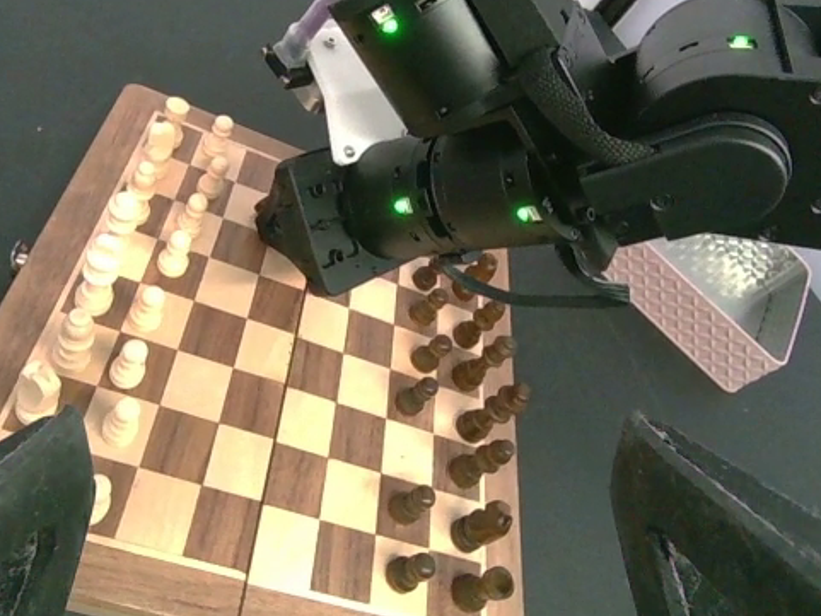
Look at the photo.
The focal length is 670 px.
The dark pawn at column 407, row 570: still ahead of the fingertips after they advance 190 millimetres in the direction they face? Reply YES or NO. NO
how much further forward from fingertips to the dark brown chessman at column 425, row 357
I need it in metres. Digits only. 0.245
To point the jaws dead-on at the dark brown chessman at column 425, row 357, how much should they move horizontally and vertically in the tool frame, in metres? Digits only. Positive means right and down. (0.039, 0.165)
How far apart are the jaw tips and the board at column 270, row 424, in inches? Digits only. 9.8
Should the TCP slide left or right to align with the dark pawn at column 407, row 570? right
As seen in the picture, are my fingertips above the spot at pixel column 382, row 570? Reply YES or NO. YES
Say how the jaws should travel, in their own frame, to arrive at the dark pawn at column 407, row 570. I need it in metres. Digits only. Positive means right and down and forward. (0.023, 0.199, 0.131)
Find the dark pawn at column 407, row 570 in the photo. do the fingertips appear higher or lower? higher
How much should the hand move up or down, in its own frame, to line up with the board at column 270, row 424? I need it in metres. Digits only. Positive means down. 0.162
